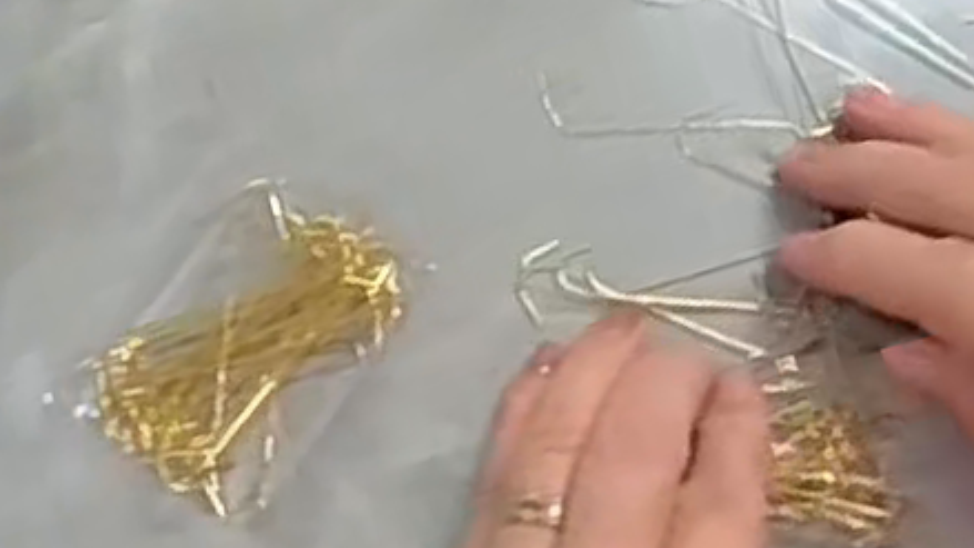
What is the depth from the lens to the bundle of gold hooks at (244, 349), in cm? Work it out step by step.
Edge pixels: (364, 226), (166, 489)
True size across the line of sight ≈ 7.7 cm
Apparent size = sqrt((364 - 166)^2 + (489 - 226)^2) = 329 px
Focal length ≈ 1520 px
Distance = focal length * true size / apparent size = 1520 * 7.7 / 329 = 35.6 cm
